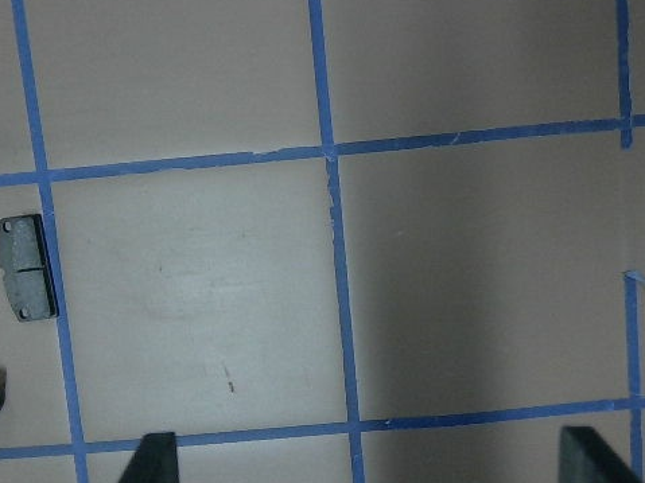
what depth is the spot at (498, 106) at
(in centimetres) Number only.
50.7
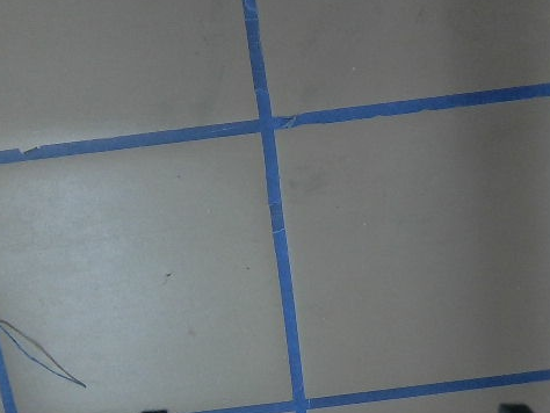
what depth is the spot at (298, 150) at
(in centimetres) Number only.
42.4
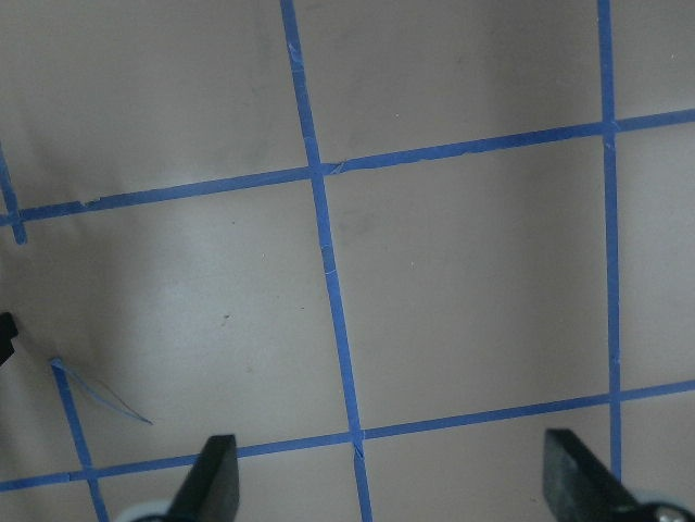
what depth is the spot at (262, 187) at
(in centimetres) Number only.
40.9
